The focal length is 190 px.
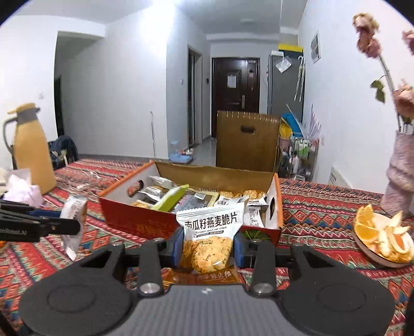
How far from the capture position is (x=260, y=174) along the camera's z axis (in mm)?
446

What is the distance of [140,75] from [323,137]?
8.585ft

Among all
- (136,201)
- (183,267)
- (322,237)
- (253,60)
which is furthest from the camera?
(253,60)

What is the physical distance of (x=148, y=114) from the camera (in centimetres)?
268.9

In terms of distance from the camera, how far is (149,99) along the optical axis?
258.5cm

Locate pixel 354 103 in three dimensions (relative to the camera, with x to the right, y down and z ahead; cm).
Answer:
(89.1, -50.7, 83.7)

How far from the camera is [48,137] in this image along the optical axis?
6.407 ft

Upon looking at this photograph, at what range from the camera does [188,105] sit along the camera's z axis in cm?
334.3

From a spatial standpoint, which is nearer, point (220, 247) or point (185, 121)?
point (220, 247)

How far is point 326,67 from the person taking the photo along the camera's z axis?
1.263m

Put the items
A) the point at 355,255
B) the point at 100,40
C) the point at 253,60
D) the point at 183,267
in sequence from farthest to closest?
the point at 253,60
the point at 100,40
the point at 355,255
the point at 183,267

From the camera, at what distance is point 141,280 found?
60mm

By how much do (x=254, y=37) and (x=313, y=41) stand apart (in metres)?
2.548

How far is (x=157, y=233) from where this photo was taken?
0.309 metres

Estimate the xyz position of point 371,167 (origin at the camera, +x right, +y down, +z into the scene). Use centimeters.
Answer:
(79.3, -9.6, 68.0)

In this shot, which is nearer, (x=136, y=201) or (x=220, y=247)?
(x=220, y=247)

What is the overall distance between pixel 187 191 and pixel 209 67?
4.564 m

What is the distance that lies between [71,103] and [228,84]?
364.2 cm

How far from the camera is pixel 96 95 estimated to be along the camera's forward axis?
279.3 centimetres

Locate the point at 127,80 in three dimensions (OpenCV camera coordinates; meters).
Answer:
(-1.295, -1.695, 2.530)

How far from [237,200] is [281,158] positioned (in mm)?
2038

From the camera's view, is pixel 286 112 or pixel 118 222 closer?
pixel 118 222

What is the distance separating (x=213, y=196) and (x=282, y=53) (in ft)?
9.317
